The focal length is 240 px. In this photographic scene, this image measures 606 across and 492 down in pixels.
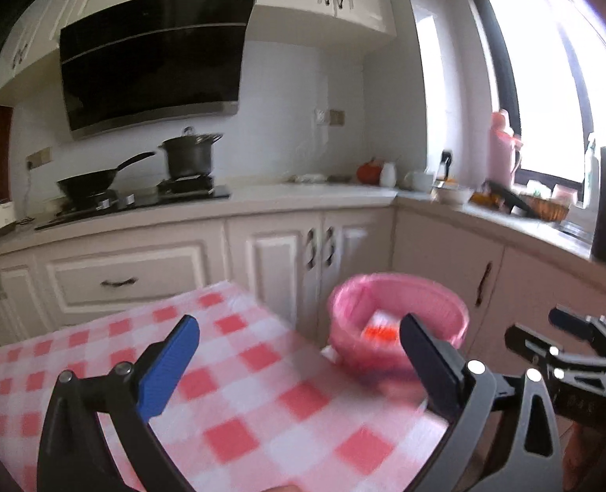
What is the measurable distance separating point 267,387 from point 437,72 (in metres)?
1.32

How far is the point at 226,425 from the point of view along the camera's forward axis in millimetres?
232

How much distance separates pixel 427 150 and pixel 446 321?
78.5 centimetres

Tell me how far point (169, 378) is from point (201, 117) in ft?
4.04

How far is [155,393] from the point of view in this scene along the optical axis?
6.4 centimetres

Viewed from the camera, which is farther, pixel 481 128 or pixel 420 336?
pixel 481 128

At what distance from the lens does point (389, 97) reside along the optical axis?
1026 mm

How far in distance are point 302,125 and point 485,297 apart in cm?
114.2

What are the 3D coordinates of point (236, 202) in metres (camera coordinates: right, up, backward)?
(-0.178, 0.118, -0.630)

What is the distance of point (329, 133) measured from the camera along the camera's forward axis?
1239 mm

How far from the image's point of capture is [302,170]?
1.26m

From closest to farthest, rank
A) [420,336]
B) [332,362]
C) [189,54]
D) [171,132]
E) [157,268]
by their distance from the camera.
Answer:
[420,336], [332,362], [157,268], [189,54], [171,132]

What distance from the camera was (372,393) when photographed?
286 millimetres

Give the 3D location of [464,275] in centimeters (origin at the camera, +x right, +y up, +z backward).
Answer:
(45.4, -8.2, -56.6)

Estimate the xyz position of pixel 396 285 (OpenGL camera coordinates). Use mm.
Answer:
(195, -82, -474)

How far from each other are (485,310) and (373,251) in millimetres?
458

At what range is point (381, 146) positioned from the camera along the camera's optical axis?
1180mm

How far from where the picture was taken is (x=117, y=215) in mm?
522

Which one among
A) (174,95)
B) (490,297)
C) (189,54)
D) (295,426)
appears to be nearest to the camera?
(295,426)

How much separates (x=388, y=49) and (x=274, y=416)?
1.50 m

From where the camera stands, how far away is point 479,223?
19.23 inches

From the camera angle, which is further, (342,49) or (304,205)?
(342,49)

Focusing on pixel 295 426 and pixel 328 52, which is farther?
pixel 328 52
